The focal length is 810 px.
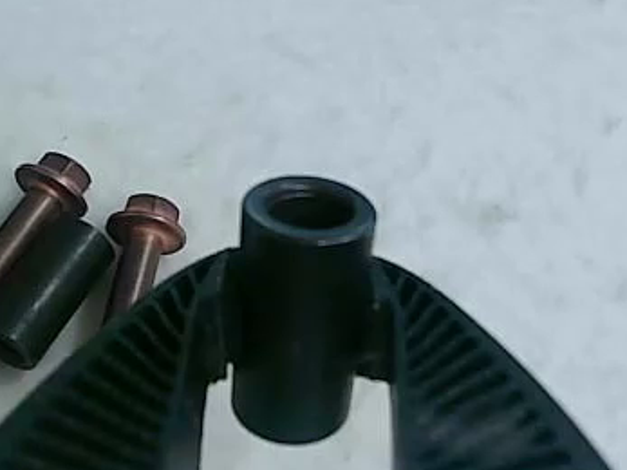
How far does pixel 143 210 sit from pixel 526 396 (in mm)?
131

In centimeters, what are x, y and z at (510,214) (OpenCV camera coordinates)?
(6.1, -0.6, 24.9)

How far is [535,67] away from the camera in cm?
29.0

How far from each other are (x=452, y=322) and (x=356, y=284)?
0.055 ft

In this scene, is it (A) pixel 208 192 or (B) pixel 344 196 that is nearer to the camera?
(B) pixel 344 196

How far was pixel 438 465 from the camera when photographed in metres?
0.092

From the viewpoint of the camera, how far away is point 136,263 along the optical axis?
0.682 feet

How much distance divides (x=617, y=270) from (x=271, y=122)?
0.115 m

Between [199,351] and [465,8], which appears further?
[465,8]

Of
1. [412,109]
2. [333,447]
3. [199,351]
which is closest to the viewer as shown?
[199,351]

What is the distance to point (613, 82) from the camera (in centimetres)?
29.2

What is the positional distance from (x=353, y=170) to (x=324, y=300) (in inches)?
5.13

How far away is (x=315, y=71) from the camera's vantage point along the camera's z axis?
10.76 inches

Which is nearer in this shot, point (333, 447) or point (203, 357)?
point (203, 357)

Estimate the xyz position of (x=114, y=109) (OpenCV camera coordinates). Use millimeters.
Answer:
(-61, -39, 252)

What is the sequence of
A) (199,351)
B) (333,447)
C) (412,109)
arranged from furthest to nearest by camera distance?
(412,109)
(333,447)
(199,351)

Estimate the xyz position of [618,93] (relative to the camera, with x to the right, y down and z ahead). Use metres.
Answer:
(0.111, -0.051, 0.289)

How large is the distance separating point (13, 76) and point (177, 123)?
53 millimetres

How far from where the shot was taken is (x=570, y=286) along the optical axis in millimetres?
237

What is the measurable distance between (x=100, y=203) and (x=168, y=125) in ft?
0.115

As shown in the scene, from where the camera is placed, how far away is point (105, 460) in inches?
3.66

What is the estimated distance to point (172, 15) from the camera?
28.0 centimetres

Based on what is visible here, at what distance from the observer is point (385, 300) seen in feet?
0.410
